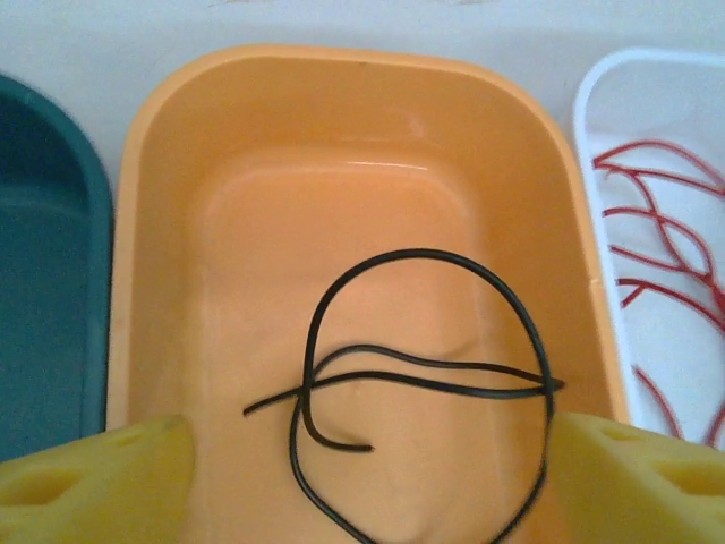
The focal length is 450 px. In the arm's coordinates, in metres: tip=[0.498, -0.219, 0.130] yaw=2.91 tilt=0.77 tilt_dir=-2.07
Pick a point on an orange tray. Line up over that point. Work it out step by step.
Orange tray: at (341, 58)
Going straight down, the gripper lands at: (312, 420)
Gap right in the picture ≈ 0.000 m
Gap up in the picture ≈ 0.127 m
Picture right, in the arm's axes = (cos(yaw), sin(yaw)) = (cos(2.91), sin(2.91)) = (-0.973, 0.230)
Picture up, in the arm's axes = (-sin(yaw), cos(yaw)) = (-0.230, -0.973)
Move = gap right × picture right + gap up × picture up = 0.000 × (-0.973, 0.230) + 0.127 × (-0.230, -0.973) = (-0.029, -0.124) m
Target = tip + move = (0.498, -0.219) + (-0.029, -0.124) = (0.469, -0.343) m
Distance to move = √((-0.029)² + (-0.124)²) = 0.127 m
Lined up before the move (within 0.02 m)? 0.127 ≥ 0.02, so no
